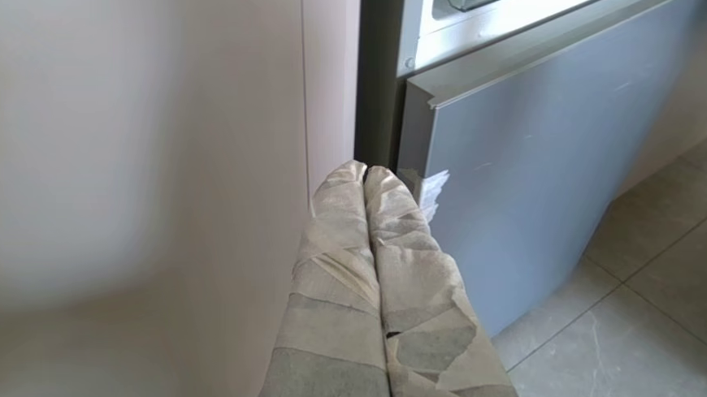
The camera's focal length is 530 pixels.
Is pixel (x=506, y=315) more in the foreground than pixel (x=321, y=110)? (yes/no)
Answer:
No
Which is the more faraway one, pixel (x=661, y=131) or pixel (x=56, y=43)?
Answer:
Pixel (x=661, y=131)
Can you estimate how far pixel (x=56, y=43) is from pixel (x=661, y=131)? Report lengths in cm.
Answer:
Roughly 147.4 cm
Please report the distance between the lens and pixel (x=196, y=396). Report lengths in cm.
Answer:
Roughly 76.3 cm
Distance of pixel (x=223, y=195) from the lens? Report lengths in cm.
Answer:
Roughly 55.9 cm
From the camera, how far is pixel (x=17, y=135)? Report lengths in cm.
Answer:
Roughly 38.5 cm
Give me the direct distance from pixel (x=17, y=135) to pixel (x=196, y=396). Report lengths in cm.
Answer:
Roughly 50.7 cm
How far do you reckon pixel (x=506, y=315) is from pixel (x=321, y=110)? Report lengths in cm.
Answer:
Roughly 78.9 cm
